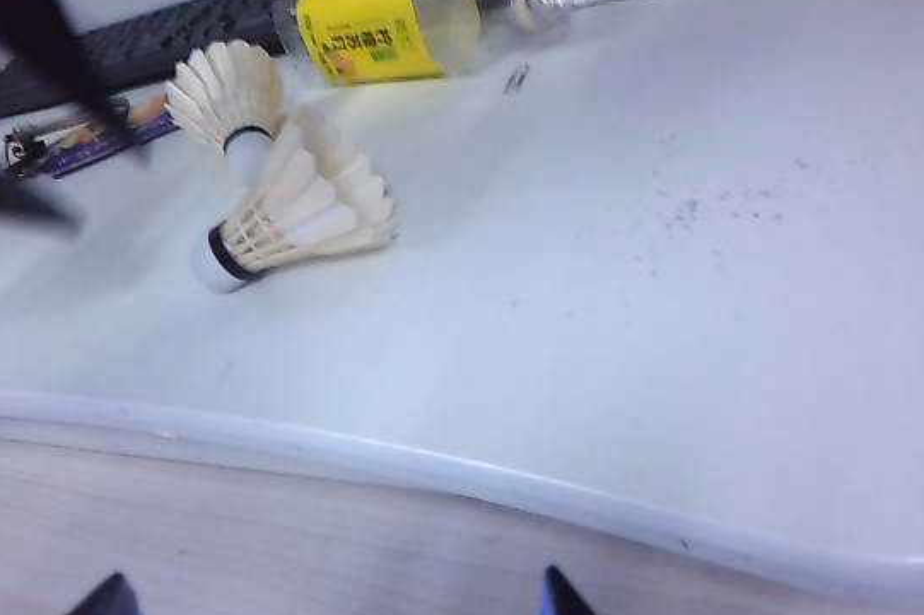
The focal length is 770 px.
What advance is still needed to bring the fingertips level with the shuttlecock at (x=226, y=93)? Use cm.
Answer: 34 centimetres
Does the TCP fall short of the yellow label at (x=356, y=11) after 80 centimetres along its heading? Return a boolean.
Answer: False
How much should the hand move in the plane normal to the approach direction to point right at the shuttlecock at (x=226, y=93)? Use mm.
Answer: Left by 100 millimetres, down by 52 millimetres
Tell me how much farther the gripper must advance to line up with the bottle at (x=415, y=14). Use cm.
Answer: 35 centimetres
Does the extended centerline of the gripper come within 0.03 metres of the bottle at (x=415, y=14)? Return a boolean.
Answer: True
